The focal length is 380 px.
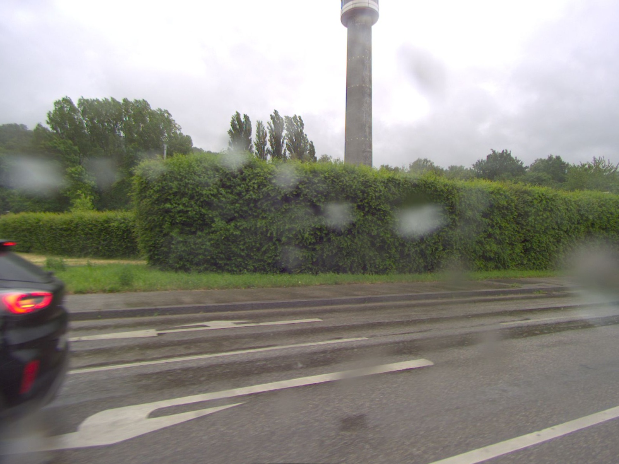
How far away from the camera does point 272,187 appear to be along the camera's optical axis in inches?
505

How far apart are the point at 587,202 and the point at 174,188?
792 inches

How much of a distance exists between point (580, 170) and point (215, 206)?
78139mm

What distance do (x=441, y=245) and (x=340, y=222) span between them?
510 cm

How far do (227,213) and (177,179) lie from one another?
2.03 m

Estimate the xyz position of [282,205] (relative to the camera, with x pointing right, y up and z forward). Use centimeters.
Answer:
(-94, 87, 1300)

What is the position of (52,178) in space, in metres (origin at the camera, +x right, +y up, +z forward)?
(-52.10, 10.53, 75.31)

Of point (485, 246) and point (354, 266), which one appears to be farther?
point (485, 246)

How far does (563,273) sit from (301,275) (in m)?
12.5

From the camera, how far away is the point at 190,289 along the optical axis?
9.66 m

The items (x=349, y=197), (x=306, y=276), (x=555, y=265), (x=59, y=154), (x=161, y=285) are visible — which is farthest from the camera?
(x=59, y=154)

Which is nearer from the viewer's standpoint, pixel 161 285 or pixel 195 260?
pixel 161 285

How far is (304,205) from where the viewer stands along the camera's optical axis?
13.4 meters

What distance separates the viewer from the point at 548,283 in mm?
13409

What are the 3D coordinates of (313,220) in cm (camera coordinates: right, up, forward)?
(14, 39, 1330)

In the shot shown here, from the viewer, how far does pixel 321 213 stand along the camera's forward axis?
13905mm

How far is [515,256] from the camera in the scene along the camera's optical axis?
58.5 feet

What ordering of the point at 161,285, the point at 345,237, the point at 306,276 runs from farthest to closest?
1. the point at 345,237
2. the point at 306,276
3. the point at 161,285

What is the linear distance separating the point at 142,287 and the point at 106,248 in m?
14.1

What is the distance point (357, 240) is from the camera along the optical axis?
1378 centimetres

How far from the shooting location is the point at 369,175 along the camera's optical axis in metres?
14.2

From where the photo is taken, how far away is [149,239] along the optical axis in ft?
43.7

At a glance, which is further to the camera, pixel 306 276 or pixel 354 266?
pixel 354 266
